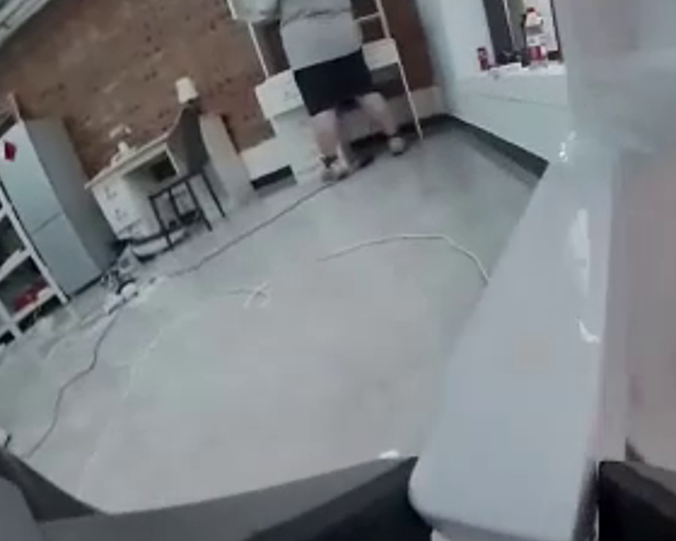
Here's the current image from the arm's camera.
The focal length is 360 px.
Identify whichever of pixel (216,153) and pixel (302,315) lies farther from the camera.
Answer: pixel (216,153)
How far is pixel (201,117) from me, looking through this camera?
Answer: 325 cm
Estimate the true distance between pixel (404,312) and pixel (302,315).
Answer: 33 cm
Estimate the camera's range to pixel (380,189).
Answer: 188 cm
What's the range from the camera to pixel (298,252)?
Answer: 157 cm
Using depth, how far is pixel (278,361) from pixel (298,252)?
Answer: 68 cm
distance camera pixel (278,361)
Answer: 96 cm
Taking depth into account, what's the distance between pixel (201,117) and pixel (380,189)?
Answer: 215 cm
